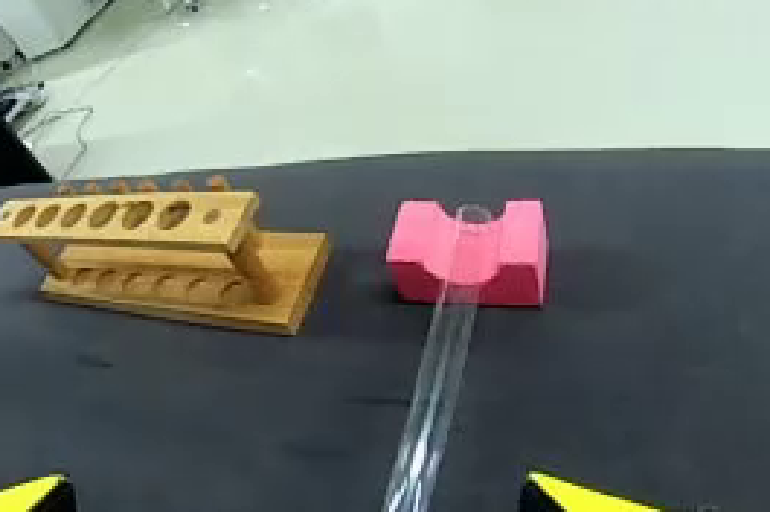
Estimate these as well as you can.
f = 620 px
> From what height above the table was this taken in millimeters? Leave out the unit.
271
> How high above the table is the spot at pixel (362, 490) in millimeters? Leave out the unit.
0
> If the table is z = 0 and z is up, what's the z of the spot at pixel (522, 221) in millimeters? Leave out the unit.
39
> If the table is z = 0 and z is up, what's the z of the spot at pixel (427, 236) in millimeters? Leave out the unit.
36
